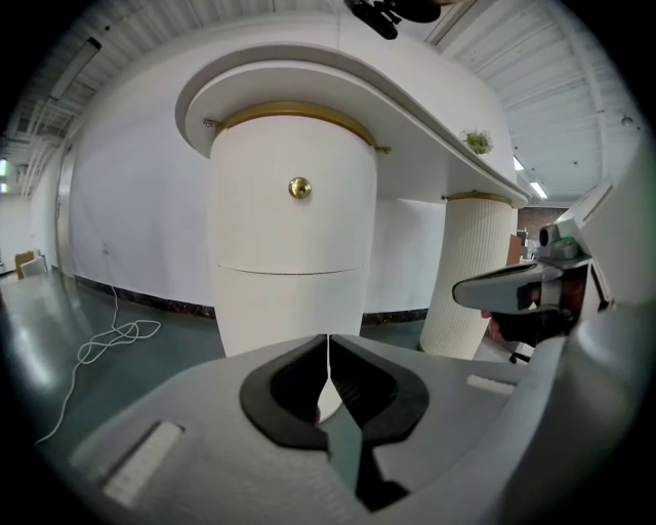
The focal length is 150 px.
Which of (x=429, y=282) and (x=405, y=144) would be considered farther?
(x=429, y=282)

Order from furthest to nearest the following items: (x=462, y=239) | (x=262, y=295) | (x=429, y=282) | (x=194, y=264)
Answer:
1. (x=429, y=282)
2. (x=194, y=264)
3. (x=462, y=239)
4. (x=262, y=295)

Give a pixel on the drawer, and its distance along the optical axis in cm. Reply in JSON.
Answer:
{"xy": [292, 206], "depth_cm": 18.8}

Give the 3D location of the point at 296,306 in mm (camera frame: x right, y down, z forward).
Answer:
(-45, 65, 221)

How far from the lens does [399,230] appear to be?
0.775 meters

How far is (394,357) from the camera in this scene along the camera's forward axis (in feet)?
0.238

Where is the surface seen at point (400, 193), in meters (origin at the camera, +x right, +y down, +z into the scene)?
(0.323, -0.305, 0.617)

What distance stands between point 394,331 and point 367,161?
88.6 centimetres

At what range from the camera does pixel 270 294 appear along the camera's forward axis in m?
0.212

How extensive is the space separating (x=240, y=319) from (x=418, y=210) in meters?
0.922

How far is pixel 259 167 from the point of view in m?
0.173

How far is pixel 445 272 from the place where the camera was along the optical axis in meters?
0.543

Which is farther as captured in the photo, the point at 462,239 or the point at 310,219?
the point at 462,239

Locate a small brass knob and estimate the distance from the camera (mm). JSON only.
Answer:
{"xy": [299, 188], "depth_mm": 177}

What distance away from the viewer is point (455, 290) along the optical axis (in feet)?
0.453

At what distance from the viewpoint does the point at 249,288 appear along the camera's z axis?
0.211 metres

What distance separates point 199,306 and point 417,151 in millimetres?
1166

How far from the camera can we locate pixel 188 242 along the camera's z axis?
26.27 inches

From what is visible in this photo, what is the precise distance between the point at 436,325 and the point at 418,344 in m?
0.217
